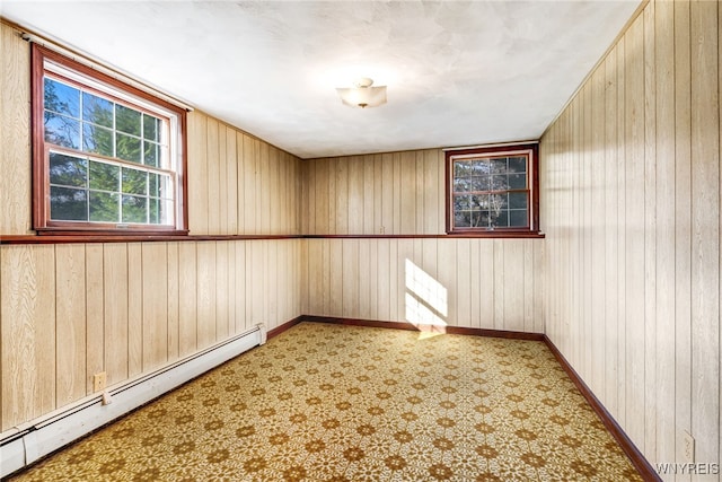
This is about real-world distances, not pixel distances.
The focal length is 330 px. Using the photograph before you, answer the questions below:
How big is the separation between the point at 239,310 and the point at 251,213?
3.79ft

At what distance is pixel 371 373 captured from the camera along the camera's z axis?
3.12 meters

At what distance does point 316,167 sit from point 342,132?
1344 mm

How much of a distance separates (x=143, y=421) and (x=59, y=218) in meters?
1.51

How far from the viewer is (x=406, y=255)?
461 centimetres

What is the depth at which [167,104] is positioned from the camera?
2.86m

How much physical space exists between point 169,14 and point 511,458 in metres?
3.17

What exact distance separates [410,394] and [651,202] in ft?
6.83

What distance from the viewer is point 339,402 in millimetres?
2559

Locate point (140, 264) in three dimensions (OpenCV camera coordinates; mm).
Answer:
(-1750, 188, 2588)

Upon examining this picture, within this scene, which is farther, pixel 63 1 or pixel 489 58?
pixel 489 58

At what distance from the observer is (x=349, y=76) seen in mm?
2494

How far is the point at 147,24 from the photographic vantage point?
1.86 meters

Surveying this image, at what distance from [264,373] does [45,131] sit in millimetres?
2476

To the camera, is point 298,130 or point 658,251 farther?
point 298,130

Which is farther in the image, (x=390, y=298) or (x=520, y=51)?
(x=390, y=298)

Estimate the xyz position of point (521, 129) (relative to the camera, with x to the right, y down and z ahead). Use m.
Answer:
(1.84, -1.28, 3.73)

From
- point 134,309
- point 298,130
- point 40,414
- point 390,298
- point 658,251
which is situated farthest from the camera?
point 390,298

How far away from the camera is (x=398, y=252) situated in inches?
183

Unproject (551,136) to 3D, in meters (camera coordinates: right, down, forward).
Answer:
(2.10, -1.16, 3.61)

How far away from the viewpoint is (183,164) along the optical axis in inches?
118

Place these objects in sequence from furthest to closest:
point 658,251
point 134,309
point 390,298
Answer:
point 390,298 > point 134,309 > point 658,251

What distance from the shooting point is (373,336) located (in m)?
4.26
